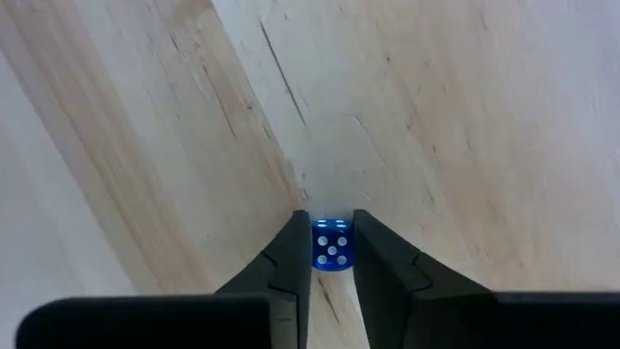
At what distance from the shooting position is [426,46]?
104mm

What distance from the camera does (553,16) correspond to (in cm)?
10.1

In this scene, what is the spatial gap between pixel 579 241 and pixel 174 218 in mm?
137

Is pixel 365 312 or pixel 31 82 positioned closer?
pixel 365 312

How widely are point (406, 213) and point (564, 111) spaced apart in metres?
0.059

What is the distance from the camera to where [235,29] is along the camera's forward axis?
0.354ft

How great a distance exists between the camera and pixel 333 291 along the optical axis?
0.114 m

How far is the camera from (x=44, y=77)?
11.4 centimetres

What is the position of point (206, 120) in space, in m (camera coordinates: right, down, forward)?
(-0.035, -0.018, 0.111)

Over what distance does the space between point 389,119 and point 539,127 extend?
48mm

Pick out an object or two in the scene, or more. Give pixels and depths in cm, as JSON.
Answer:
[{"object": "small blue die", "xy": [332, 245], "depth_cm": 10.5}]

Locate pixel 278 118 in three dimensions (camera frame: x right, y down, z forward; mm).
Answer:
(-11, -19, 110)

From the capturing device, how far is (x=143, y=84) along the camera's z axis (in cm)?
11.1

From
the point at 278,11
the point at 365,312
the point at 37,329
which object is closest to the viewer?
the point at 37,329

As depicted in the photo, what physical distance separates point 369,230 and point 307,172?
0.105 ft

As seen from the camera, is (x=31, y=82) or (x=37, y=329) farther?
(x=31, y=82)

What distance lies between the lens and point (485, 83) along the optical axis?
10.4 centimetres

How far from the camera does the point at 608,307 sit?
0.118 ft
